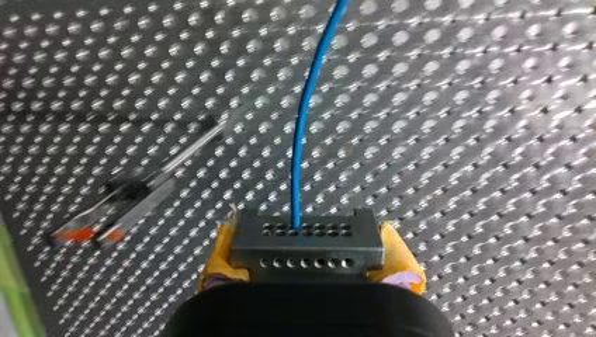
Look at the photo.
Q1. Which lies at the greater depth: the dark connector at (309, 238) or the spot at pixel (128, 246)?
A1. Probably the spot at pixel (128, 246).

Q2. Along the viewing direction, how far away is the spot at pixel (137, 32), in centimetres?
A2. 31.2 centimetres.

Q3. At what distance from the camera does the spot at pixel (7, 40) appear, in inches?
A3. 13.3 inches or so.

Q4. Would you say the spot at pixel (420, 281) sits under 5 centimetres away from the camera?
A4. No

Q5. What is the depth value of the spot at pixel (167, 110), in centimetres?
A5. Estimated at 33.5 centimetres.

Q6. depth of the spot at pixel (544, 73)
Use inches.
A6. About 10.5 inches from the camera.

